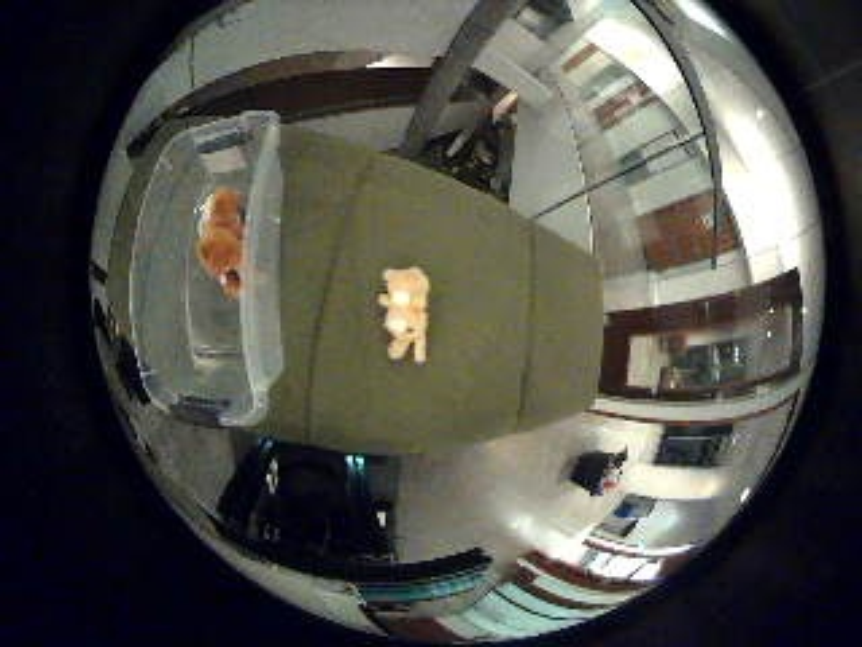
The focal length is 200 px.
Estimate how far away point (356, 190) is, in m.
0.428
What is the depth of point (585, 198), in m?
2.213
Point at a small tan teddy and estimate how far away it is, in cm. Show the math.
Position in the image: (408, 287)
Edge pixels: (385, 314), (426, 315)
Size in the image = √((426 - 385)² + (315 - 314)²) = 41 px
Physical size ≈ 7.7 cm
Depth = focal length × physical size / size in the image = 200 × 7.7 / 41 = 37.6 cm
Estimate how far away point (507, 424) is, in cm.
50.2
